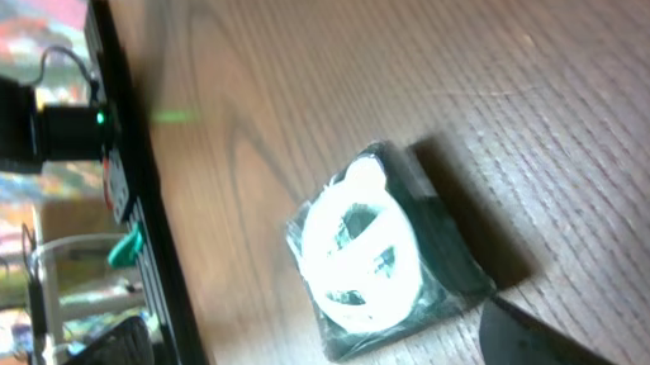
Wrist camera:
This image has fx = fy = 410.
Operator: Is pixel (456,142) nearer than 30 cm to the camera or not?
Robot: yes
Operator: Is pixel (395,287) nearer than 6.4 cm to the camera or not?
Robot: no
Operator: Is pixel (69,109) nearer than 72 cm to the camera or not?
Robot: yes
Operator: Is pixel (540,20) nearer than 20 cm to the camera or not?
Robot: yes
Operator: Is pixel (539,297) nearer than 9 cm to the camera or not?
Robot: no
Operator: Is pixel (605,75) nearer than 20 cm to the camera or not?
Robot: yes
